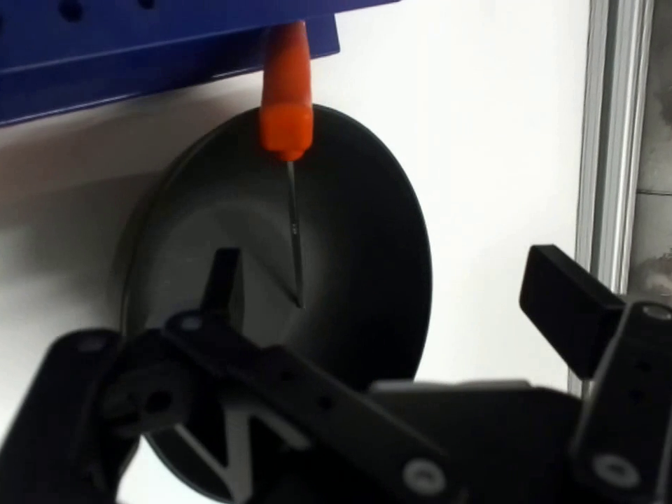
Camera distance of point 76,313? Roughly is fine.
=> Approximately 211 millimetres
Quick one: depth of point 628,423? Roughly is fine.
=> Approximately 78 millimetres
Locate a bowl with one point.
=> 374,211
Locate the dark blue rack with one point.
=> 66,83
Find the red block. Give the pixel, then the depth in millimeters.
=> No red block in view
